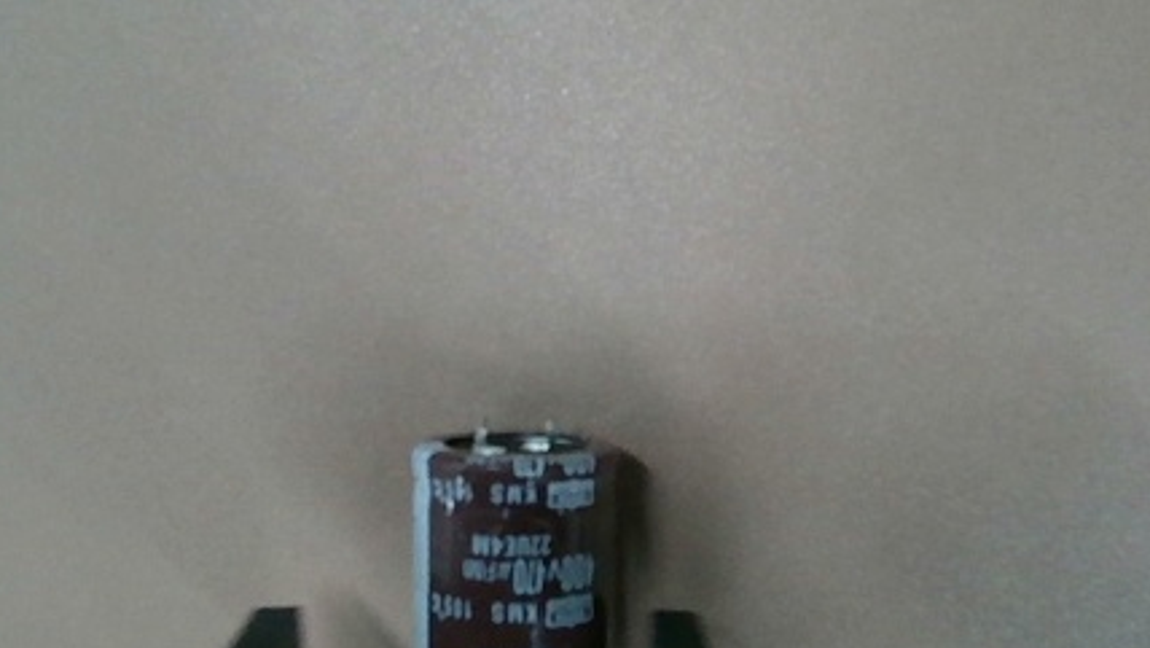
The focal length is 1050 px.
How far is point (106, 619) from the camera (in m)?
0.178
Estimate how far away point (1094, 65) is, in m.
0.151
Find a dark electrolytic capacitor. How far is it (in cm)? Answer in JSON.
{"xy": [514, 506], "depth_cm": 13.9}
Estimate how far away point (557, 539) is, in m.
0.140
